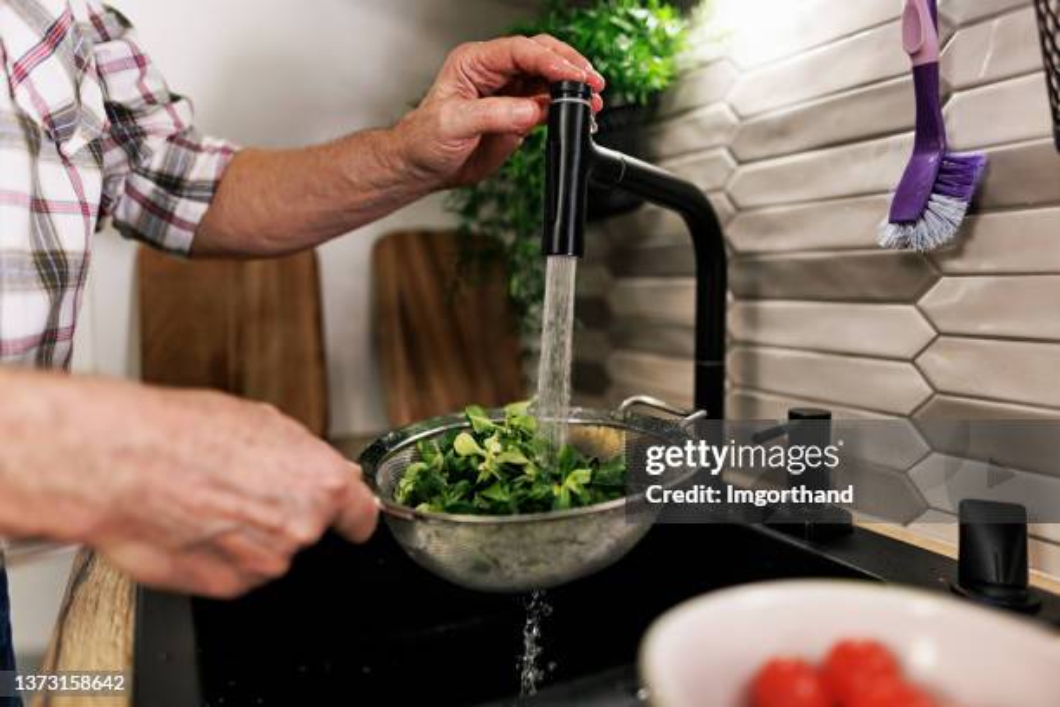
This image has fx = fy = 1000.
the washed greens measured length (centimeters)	14
